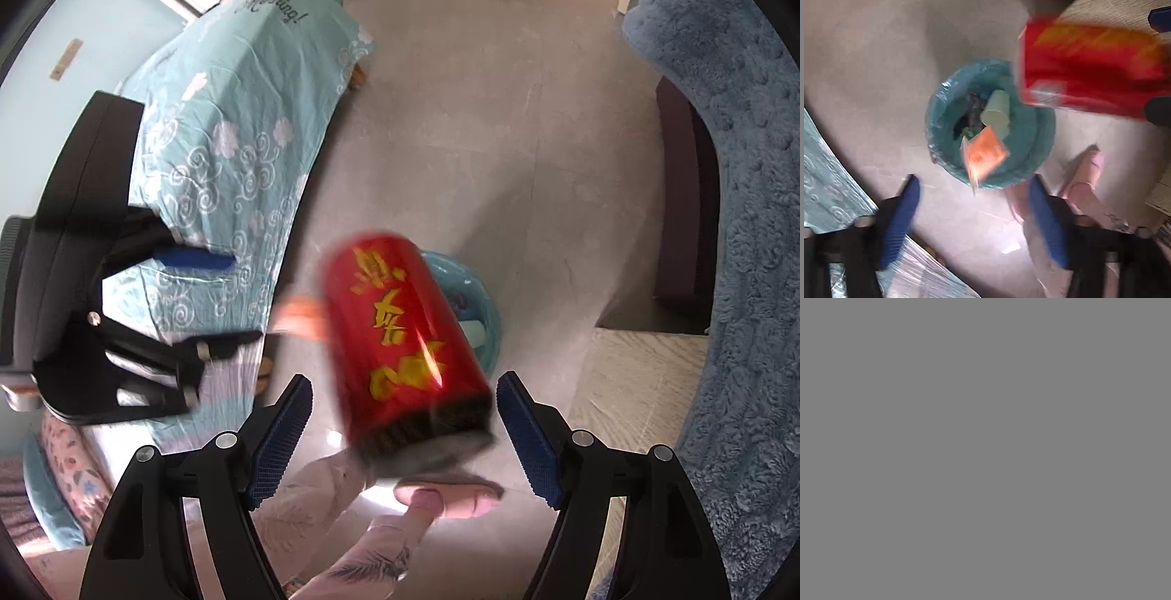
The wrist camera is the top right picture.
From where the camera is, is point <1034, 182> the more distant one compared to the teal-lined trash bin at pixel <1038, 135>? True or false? False.
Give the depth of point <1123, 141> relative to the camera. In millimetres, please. About 746 mm.
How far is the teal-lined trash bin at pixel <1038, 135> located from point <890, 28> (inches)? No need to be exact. About 22 in.
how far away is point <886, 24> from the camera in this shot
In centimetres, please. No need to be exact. About 55 cm.
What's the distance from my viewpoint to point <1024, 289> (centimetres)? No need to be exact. About 83 cm.
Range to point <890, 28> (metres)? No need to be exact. About 0.56 m.
